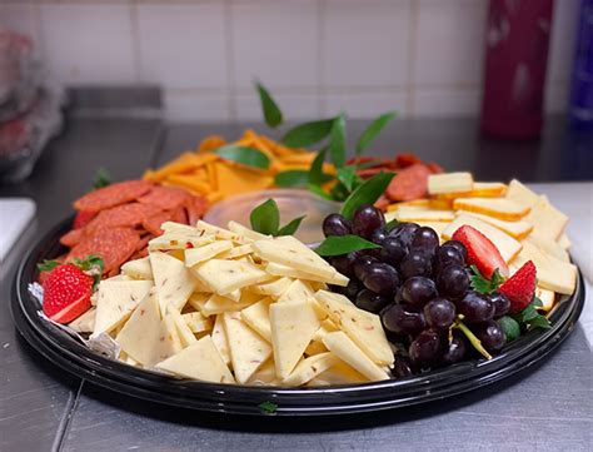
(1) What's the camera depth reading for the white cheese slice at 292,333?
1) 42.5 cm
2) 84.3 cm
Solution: 2)
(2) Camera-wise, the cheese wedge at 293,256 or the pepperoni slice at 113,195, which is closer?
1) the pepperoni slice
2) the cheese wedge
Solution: 2)
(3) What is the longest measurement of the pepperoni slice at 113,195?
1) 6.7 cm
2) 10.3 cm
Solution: 1)
